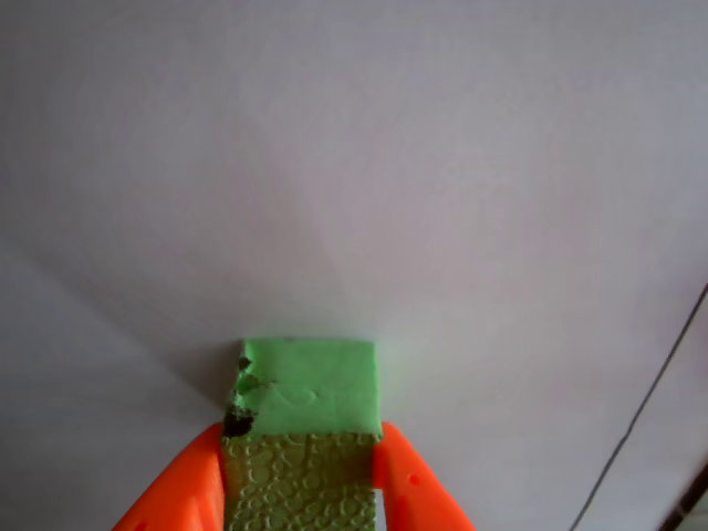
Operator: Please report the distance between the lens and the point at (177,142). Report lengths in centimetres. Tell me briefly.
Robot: 9.1 cm.
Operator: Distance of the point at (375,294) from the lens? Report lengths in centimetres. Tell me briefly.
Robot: That's 11.2 cm.
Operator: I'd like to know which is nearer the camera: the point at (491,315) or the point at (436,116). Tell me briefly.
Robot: The point at (436,116) is nearer.
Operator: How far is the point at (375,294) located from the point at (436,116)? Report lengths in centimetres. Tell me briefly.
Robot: It's about 5.0 cm.
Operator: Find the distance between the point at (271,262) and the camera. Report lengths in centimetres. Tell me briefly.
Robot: It's 10.5 cm away.
